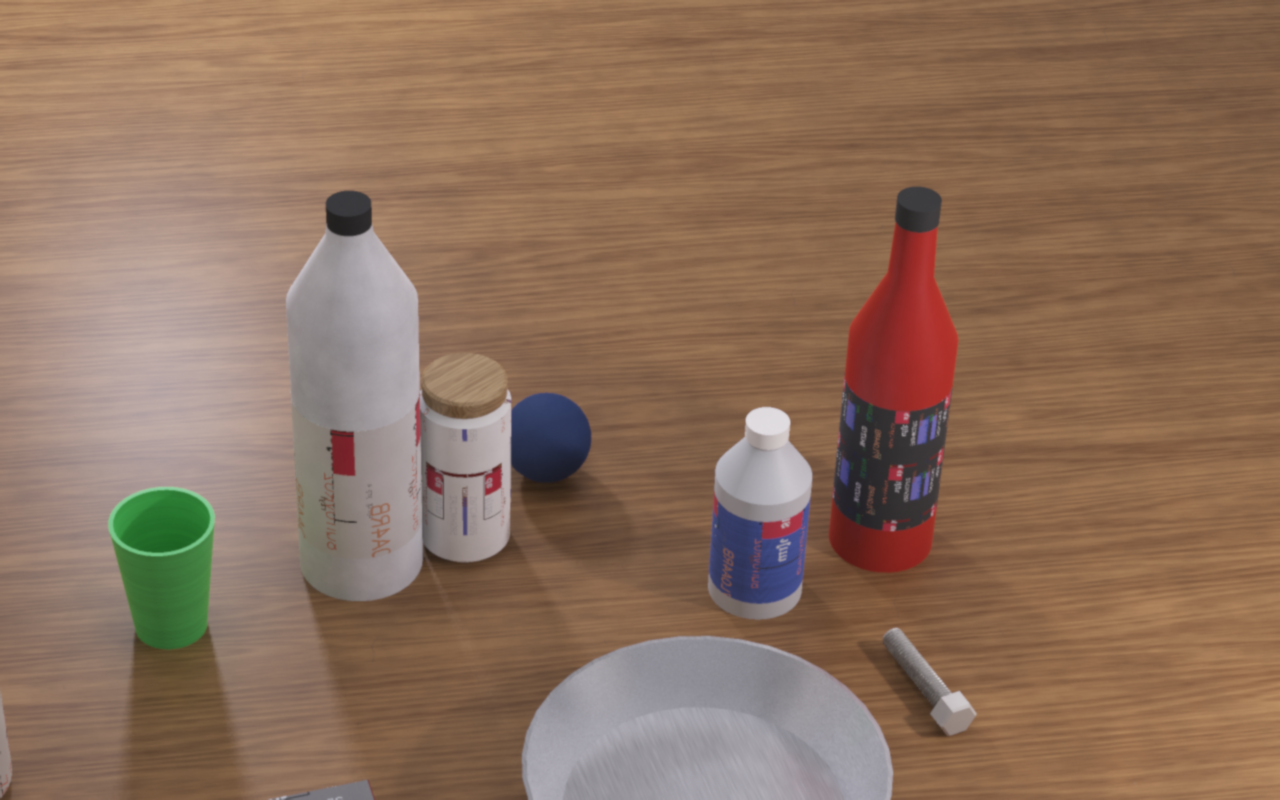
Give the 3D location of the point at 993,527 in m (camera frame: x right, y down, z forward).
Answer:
(0.261, 0.094, 2.104)

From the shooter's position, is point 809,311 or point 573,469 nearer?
point 573,469

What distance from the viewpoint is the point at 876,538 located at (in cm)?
204.1

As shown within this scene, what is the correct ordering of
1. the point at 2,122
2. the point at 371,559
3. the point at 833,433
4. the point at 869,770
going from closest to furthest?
the point at 869,770 < the point at 371,559 < the point at 833,433 < the point at 2,122

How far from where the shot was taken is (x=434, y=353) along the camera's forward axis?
88.38 inches

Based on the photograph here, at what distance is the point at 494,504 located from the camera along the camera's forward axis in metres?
2.023

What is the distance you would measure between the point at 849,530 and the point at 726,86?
64.3 centimetres

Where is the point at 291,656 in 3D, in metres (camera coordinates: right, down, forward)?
(-0.241, 0.177, 1.972)

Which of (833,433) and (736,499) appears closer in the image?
(736,499)

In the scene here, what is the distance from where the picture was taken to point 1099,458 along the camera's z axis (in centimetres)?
217.1

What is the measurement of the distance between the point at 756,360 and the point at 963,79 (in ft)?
1.546

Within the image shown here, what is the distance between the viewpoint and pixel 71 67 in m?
2.554

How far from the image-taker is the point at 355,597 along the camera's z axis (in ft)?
6.614

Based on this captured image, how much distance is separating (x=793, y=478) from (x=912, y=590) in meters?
0.152

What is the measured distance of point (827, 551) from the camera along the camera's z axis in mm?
2077

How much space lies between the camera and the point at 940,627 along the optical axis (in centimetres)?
201.7

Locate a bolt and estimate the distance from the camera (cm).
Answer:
[940, 697], 193.6 cm

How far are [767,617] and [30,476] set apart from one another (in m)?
0.558
